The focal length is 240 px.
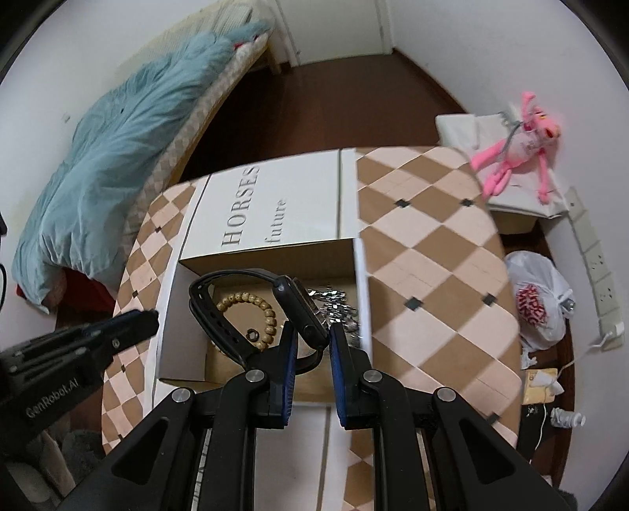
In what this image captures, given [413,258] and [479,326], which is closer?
[479,326]

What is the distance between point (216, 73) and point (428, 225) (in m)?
1.023

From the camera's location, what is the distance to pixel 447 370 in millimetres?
181

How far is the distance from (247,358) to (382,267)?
0.549ft

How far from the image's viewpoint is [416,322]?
20.8 centimetres

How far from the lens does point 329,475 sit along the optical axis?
163mm

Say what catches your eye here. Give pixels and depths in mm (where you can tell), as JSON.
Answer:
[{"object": "tan-and-cream checkered cloth", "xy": [432, 251], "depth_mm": 232}, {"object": "white door", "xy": [334, 28]}]

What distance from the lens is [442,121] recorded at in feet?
2.137

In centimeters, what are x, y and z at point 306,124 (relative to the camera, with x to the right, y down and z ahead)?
(-3.5, -76.7, 113.8)

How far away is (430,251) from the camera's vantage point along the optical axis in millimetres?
233

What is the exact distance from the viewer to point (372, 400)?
0.229 feet

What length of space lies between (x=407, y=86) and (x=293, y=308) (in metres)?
1.706

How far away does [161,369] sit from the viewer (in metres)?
0.173

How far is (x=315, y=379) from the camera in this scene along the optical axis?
0.208m

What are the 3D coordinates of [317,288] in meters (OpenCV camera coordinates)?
(0.005, 0.022, 0.244)

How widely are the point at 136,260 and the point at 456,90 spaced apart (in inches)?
57.85

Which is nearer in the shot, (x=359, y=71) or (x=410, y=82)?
(x=410, y=82)

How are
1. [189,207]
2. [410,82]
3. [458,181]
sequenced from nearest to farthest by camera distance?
[458,181]
[189,207]
[410,82]
